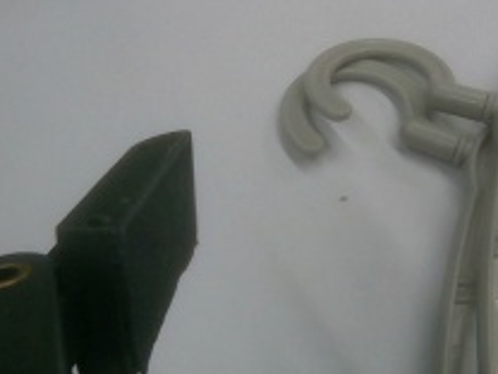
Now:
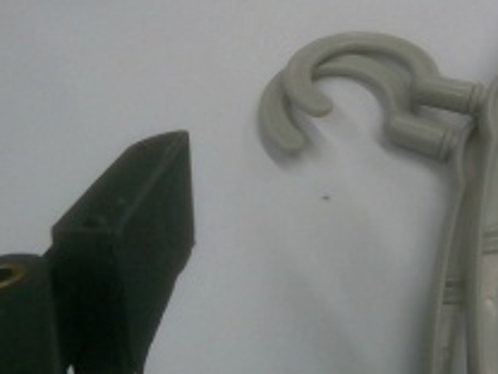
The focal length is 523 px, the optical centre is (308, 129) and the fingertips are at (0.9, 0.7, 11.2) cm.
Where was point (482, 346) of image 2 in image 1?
[491, 345]
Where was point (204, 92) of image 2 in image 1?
[225, 94]
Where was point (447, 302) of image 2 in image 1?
[459, 302]
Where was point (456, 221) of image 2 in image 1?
[469, 225]
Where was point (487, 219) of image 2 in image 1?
out of view
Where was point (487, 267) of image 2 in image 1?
out of view
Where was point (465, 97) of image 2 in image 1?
[480, 104]
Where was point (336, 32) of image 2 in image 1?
[355, 38]
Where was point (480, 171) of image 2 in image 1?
[493, 176]
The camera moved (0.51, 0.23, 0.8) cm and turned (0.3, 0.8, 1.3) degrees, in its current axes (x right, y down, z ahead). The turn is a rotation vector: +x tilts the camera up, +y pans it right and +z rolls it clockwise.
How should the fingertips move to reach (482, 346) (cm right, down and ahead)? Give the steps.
Match in image 1: (491, 345)
Lens distortion: small
Without the rotation = (491, 345) rotated by (-0.3, -0.8, -1.3) degrees = (488, 343)
Disparity in x = 488 − 482 = 6 px, too small to triangulate
Depth by eye ≈ 15.4 cm
Right of the camera = (x − centre x) × depth ÷ focal length = (482 − 308) × 15.4 ÷ 523 = 5.1 cm
Down from the camera = (y − centre y) × depth ÷ focal length = (346 − 129) × 15.4 ÷ 523 = 6.4 cm
From the fingertips = (right, down, depth) − fingertips = (5.1, 6.4, 15.4) − (0.9, 0.7, 11.2) = (4.2, 5.7, 4.2) cm
Between the fingers? no
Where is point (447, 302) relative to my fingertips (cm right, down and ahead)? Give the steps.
Match in image 1: (459, 302)
Lens distortion: small
Without the rotation = (459, 302) rotated by (-0.3, -0.8, -1.3) degrees = (455, 301)
Disparity in x = 455 − 447 = 8 px, too small to triangulate
Depth by eye ≈ 17.2 cm
Right of the camera = (x − centre x) × depth ÷ focal length = (447 − 308) × 17.2 ÷ 523 = 4.6 cm
Down from the camera = (y − centre y) × depth ÷ focal length = (302 − 129) × 17.2 ÷ 523 = 5.7 cm
From the fingertips = (right, down, depth) − fingertips = (4.6, 5.7, 17.2) − (0.9, 0.7, 11.2) = (3.7, 5.0, 6.0) cm
Between the fingers? no
